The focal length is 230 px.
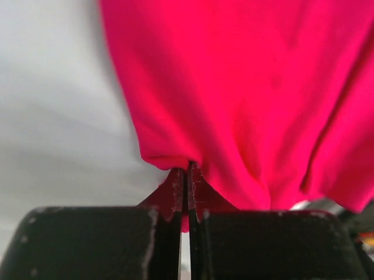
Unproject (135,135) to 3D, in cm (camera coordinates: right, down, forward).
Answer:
(-3.1, -0.4, 13.3)

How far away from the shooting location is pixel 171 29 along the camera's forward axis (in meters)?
0.095

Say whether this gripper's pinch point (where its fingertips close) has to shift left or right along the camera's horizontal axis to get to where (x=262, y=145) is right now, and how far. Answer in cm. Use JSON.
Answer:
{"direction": "right", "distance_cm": 4.9}

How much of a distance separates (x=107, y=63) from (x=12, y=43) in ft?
0.126

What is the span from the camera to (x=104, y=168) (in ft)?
0.468

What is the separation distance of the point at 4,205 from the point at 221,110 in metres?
0.149

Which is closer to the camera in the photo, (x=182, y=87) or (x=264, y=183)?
(x=182, y=87)

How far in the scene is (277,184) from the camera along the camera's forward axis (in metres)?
0.174

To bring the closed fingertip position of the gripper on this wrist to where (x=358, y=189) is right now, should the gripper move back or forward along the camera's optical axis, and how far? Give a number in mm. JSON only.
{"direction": "forward", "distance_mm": 37}

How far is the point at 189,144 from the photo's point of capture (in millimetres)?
132

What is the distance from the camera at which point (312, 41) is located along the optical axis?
4.74 inches

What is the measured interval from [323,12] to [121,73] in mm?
103

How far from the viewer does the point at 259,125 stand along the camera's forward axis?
14.0cm

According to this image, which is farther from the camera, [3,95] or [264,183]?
[264,183]

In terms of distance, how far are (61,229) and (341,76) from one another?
6.26 inches

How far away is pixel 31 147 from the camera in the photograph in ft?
0.411

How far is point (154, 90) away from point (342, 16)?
0.338ft

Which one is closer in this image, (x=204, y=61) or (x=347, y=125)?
(x=204, y=61)

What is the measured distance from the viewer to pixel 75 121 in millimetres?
121

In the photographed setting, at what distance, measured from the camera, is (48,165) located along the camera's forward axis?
0.438 ft

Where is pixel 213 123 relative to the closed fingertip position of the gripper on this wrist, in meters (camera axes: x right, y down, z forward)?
(0.015, -0.028, -0.025)

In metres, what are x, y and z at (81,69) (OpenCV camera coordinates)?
(-0.051, -0.034, 0.107)

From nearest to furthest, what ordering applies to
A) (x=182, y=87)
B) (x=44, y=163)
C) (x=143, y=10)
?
(x=143, y=10) → (x=182, y=87) → (x=44, y=163)

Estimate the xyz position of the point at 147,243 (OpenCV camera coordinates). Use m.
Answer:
(-0.006, 0.015, 0.033)

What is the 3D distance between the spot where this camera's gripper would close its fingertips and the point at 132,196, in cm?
4.5

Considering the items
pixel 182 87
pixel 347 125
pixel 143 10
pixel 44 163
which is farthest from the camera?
pixel 347 125

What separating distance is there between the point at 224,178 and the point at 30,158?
117mm
